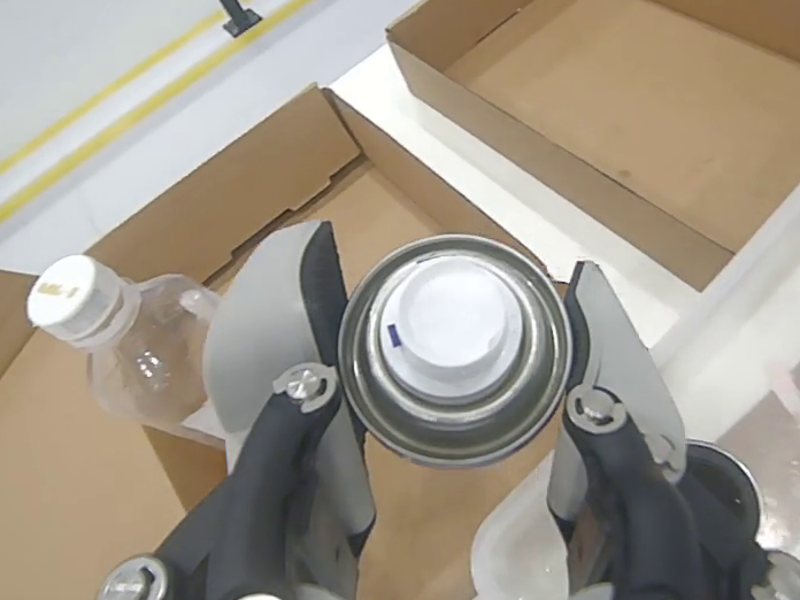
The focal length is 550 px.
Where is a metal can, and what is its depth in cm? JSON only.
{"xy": [456, 337], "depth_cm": 10.7}
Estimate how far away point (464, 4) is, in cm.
45.8
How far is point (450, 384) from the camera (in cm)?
10.7
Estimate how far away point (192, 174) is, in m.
0.387
